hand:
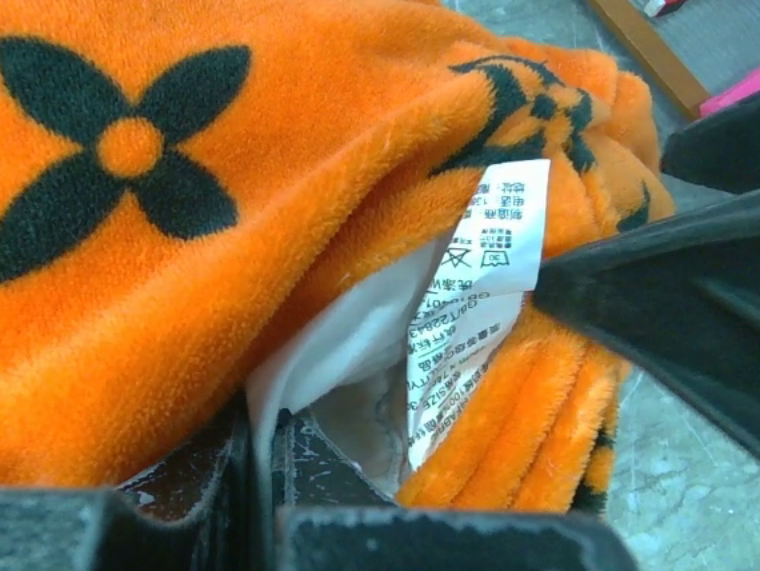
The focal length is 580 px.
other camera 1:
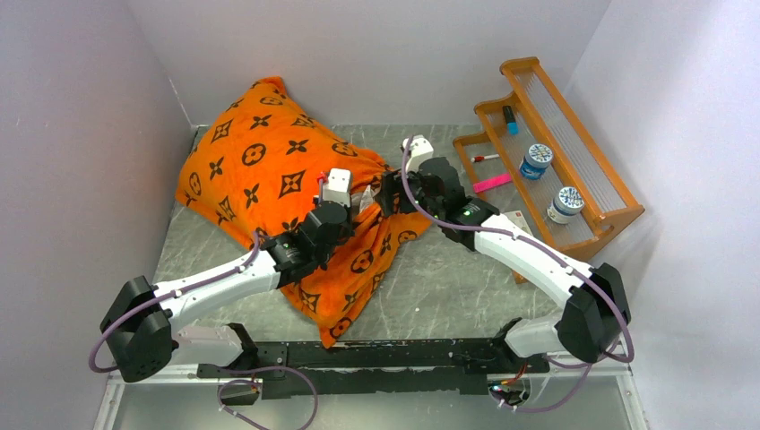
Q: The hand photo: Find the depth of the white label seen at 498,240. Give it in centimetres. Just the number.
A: 12.3
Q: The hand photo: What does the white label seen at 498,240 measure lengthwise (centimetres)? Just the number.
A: 6.7
